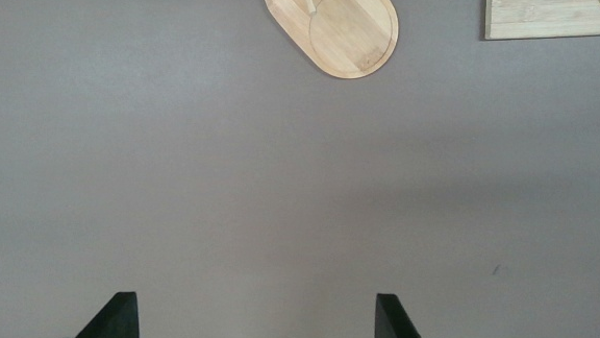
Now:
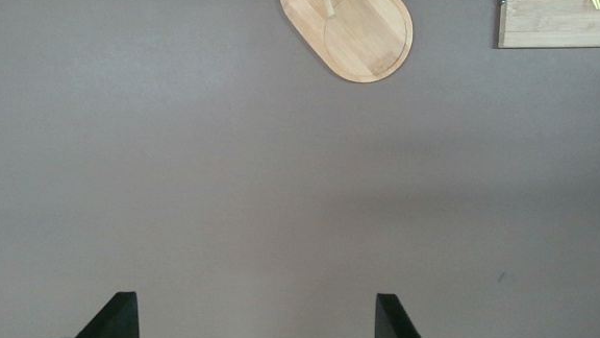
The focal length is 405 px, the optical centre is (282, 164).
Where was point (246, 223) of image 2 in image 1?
[238, 223]
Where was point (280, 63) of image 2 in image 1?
[267, 61]
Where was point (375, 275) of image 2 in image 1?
[369, 272]
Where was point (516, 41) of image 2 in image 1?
[502, 32]
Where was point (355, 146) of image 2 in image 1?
[345, 143]
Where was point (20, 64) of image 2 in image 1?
[7, 70]
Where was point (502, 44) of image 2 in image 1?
[489, 35]
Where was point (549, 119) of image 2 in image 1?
[539, 110]
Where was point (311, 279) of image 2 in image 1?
[305, 277]
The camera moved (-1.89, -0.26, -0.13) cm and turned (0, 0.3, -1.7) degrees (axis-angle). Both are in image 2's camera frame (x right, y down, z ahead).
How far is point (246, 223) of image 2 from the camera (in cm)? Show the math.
In image 1: (238, 223)
Lens distortion: small
With the camera's turn undone = (238, 223) rotated by (0, -0.3, 1.7) degrees = (234, 222)
Shift in x = 234 - 246 = -12 px
Pixels from centre = 234 - 282 = -48 px
Depth = (focal length × move right - pixels from centre × move ahead) / shift = (405 × (-1.89) - (-48) × (-0.13)) / (-12) = (-765.45 - 6.24) / (-12) = -771.69 / (-12) = 64.3 cm
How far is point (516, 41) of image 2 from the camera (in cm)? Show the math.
In image 1: (502, 32)
Lens distortion: small
With the camera's turn undone = (502, 32) rotated by (0, -0.3, 1.7) degrees = (503, 39)
Shift in x = 503 - 516 = -13 px
Pixels from centre = 503 - 282 = 221 px
Depth = (focal length × move right - pixels from centre × move ahead) / shift = (405 × (-1.89) - 221 × (-0.13)) / (-13) = (-765.45 - (-28.73)) / (-13) = -736.72 / (-13) = 56.7 cm
